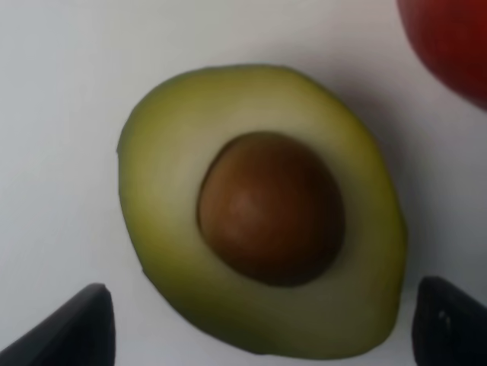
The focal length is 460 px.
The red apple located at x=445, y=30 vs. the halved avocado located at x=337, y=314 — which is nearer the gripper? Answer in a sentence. The halved avocado — that one's closer.
